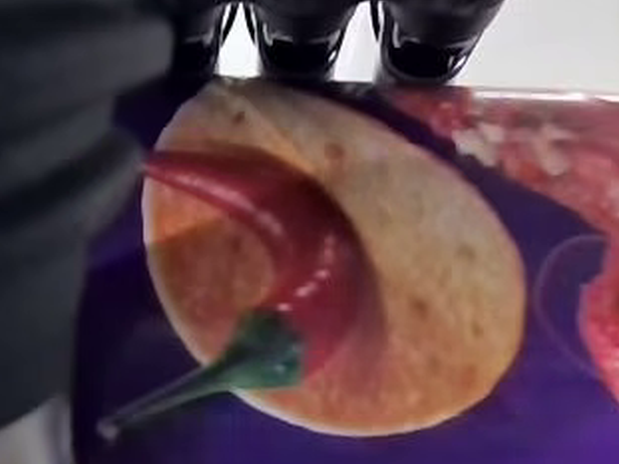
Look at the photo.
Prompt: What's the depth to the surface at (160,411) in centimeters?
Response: 8.1

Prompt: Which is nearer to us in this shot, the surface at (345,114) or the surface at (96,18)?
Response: surface at (96,18)

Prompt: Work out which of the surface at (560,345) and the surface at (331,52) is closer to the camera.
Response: surface at (560,345)

